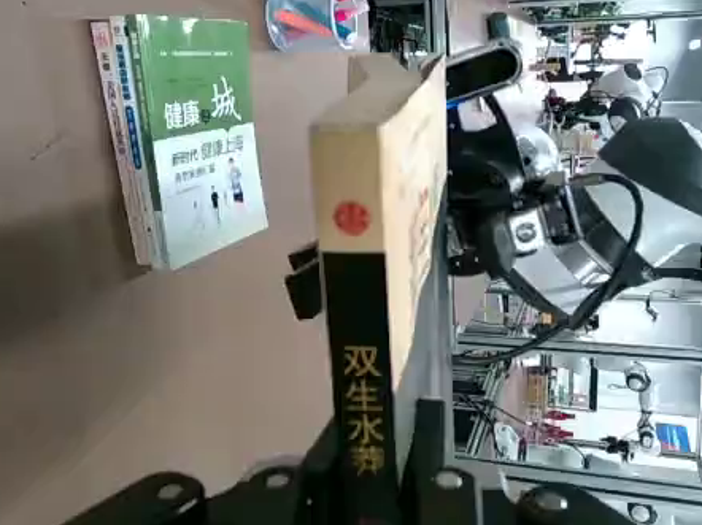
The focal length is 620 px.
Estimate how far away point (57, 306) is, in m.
0.515
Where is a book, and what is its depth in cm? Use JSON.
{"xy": [189, 64], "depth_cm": 60.4}
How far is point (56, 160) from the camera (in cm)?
51.0
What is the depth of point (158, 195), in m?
0.574
